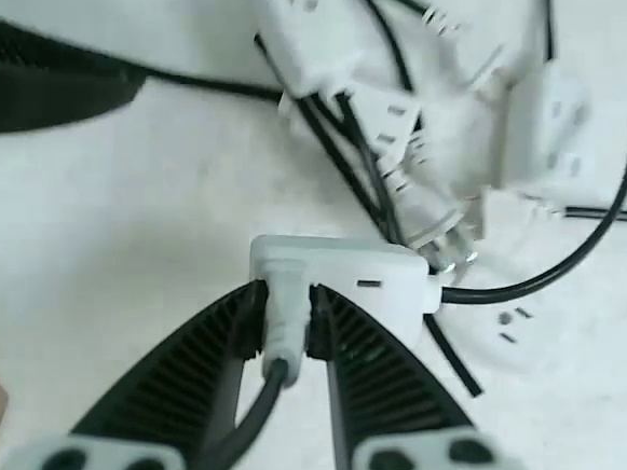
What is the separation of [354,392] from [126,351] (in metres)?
0.131

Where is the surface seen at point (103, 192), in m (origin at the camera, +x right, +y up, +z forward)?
(-0.085, 0.017, 0.196)

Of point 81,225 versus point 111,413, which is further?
point 81,225

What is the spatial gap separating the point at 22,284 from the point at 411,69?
0.597ft

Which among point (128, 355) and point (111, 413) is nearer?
point (111, 413)

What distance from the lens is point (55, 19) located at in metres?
0.196

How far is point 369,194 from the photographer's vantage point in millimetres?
190

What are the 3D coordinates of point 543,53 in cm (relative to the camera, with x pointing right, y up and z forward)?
(10.0, 7.9, 21.4)

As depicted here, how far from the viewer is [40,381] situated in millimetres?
192

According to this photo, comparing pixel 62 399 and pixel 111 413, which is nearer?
pixel 111 413

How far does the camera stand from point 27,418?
19.1 cm

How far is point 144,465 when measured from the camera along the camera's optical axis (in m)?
0.072

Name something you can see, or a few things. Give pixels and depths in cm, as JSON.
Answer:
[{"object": "plug", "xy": [282, 341], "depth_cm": 11.4}]

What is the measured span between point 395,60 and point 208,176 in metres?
0.092

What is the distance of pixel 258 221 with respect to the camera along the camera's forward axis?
202mm

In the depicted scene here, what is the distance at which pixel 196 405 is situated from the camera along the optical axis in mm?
90

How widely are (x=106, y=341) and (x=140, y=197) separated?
0.059m

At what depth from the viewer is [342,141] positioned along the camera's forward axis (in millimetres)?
189
